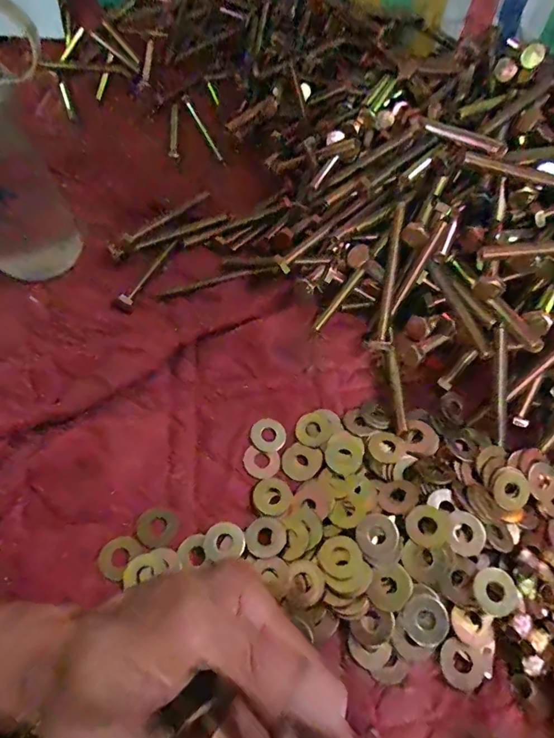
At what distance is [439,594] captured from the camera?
0.810 ft

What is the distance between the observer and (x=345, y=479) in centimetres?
28.3

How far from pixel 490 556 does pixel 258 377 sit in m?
0.19

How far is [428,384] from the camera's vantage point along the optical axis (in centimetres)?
32.4

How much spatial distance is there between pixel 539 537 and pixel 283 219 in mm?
312

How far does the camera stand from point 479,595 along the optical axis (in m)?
0.24

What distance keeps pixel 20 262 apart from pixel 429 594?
0.43 m

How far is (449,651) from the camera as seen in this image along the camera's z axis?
0.24 m

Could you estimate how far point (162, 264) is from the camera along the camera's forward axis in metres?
0.37

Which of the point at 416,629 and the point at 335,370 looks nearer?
the point at 416,629

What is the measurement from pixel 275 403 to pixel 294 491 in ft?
0.21

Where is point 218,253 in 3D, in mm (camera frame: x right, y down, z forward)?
(-53, -104, 389)

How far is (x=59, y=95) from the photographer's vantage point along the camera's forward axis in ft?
1.55

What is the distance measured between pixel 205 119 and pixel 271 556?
1.593 feet

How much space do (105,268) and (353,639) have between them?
12.55 inches

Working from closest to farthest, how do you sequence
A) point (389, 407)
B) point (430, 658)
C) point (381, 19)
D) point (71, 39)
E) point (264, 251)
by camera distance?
point (430, 658), point (389, 407), point (264, 251), point (381, 19), point (71, 39)

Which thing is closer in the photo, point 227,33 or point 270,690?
point 270,690

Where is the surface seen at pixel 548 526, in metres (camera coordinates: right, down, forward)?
(0.174, 0.101, 0.278)

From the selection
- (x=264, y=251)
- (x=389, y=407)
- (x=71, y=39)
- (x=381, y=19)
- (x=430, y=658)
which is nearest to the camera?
(x=430, y=658)

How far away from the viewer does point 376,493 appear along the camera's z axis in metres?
0.28

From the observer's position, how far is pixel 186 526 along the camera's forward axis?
0.877 feet

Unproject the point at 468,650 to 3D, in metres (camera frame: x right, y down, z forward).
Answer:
(0.108, 0.158, 0.243)

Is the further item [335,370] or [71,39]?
[71,39]
